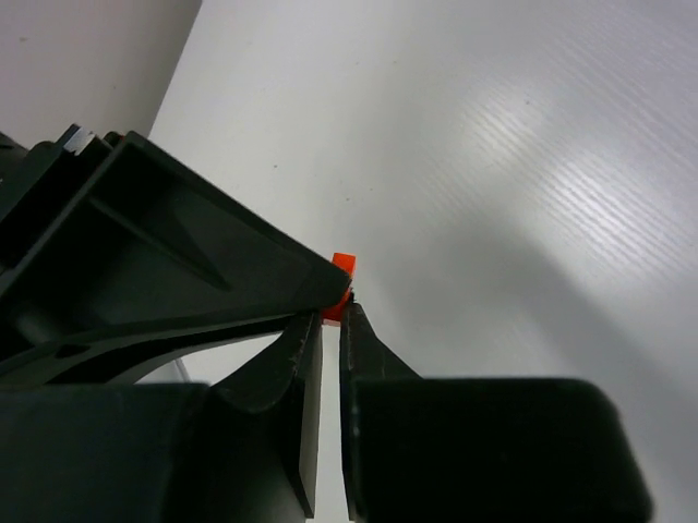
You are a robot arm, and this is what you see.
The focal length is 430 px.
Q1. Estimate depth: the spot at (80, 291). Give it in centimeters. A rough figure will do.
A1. 13

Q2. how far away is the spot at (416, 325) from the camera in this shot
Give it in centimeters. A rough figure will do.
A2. 33

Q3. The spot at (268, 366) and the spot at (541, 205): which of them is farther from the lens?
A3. spot at (541, 205)

